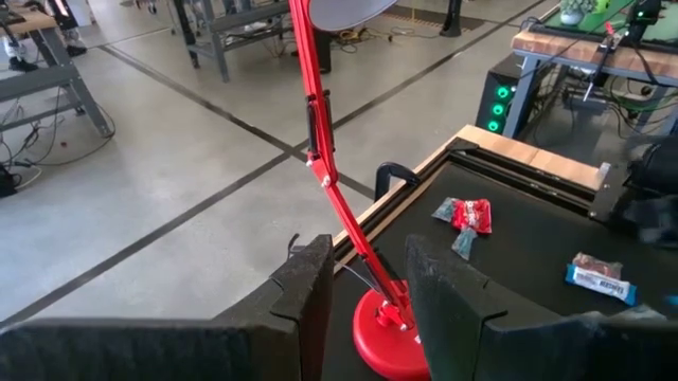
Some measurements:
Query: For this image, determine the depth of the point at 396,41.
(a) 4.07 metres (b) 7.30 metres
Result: a
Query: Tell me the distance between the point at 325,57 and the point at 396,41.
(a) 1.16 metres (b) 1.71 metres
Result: a
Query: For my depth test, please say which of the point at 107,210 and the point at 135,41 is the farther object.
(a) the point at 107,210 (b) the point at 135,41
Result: b
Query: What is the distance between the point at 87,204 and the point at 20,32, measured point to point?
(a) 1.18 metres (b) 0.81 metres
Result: a
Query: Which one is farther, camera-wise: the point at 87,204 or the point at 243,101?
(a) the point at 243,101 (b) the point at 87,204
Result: a
